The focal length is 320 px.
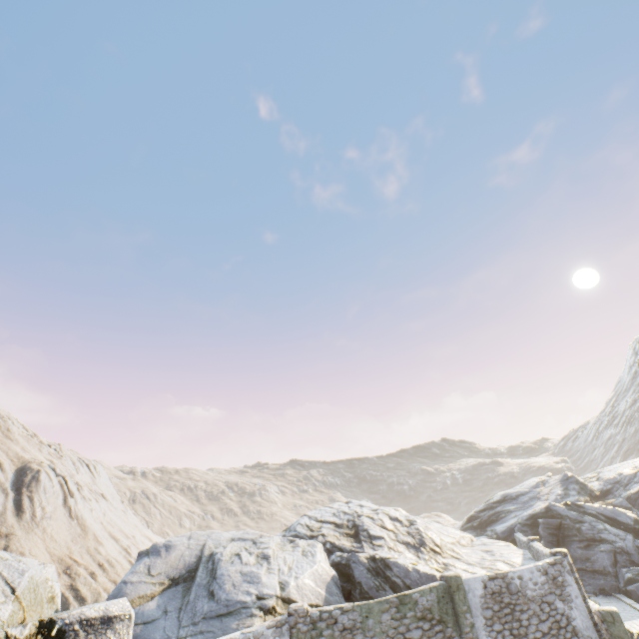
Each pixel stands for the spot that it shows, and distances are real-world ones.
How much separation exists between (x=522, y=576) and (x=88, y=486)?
1859 inches

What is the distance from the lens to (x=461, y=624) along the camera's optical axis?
1196 centimetres

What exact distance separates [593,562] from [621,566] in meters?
1.39

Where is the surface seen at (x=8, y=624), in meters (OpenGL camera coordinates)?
(-8.29, -8.13, -8.52)

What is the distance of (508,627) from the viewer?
12406mm

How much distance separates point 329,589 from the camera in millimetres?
14297

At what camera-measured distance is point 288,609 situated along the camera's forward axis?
1128 cm

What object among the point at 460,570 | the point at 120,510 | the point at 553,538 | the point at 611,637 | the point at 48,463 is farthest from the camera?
the point at 120,510

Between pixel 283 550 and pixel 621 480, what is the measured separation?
1290 inches

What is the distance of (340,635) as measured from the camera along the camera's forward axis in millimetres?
11047

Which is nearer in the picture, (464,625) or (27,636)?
(27,636)

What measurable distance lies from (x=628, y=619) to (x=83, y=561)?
35951 millimetres

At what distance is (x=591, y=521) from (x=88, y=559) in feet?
126

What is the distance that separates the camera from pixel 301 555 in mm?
15469

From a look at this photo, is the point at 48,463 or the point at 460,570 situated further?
the point at 48,463

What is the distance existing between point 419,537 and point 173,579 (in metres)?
14.6

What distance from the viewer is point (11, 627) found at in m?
8.34

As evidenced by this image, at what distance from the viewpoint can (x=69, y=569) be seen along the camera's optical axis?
24344 millimetres

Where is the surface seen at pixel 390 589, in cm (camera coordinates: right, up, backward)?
(318, -1204, -1424)

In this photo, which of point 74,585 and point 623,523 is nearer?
point 623,523

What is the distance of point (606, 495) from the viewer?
28953mm

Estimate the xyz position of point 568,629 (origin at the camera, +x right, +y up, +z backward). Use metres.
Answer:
(10.06, -12.52, -12.90)

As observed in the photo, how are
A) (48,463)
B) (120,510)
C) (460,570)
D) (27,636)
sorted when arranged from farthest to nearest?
1. (120,510)
2. (48,463)
3. (460,570)
4. (27,636)
